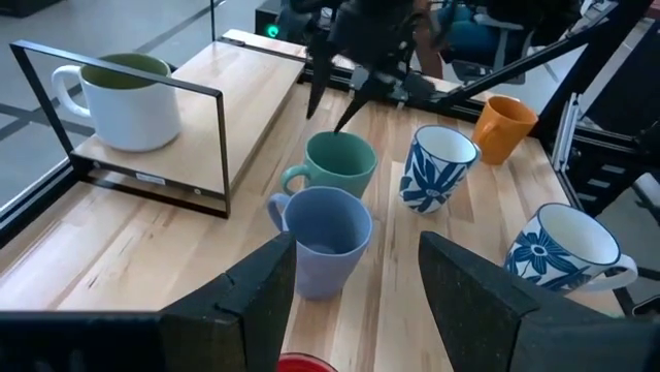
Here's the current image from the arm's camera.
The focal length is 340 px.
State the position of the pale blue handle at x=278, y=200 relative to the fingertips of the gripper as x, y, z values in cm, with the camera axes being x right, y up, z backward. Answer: (-6.6, 0.6, -24.5)
